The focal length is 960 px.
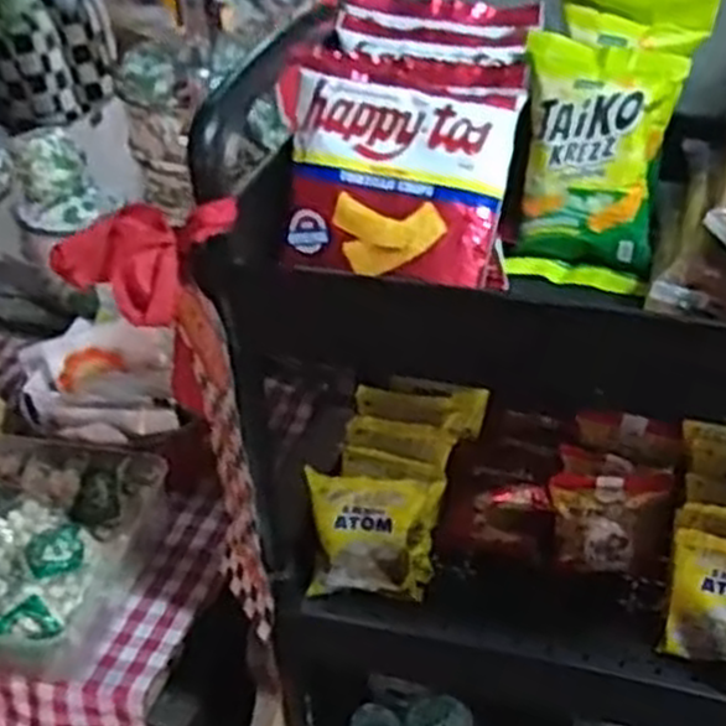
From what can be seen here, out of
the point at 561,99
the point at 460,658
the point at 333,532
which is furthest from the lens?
the point at 460,658

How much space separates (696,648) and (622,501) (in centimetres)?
13.8

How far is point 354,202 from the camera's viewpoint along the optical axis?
0.614 meters

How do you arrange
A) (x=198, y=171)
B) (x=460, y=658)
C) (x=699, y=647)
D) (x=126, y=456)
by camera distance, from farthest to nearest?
(x=460, y=658)
(x=126, y=456)
(x=699, y=647)
(x=198, y=171)

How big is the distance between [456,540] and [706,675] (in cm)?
23.8

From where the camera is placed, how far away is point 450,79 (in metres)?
0.636

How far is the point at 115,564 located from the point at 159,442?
137mm

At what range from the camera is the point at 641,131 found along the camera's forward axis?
60.4 cm

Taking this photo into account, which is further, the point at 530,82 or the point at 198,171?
the point at 530,82

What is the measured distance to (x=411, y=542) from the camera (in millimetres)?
816

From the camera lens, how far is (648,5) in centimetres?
63.1

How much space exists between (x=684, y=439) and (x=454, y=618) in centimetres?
25.2

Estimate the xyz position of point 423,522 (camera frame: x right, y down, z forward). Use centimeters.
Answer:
(5.1, 13.5, 80.3)

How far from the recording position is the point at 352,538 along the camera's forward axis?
0.781 m

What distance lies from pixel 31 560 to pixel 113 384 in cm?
19.6

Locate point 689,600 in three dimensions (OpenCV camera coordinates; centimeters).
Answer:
(25.0, 18.2, 69.6)

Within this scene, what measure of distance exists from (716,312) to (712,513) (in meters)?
0.239

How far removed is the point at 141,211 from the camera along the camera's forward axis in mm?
587

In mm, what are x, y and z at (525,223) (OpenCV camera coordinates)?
(109, -91, 637)

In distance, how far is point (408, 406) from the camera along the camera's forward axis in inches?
33.45

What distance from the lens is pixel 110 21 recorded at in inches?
92.27

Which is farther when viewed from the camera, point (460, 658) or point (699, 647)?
point (460, 658)

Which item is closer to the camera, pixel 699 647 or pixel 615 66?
pixel 615 66
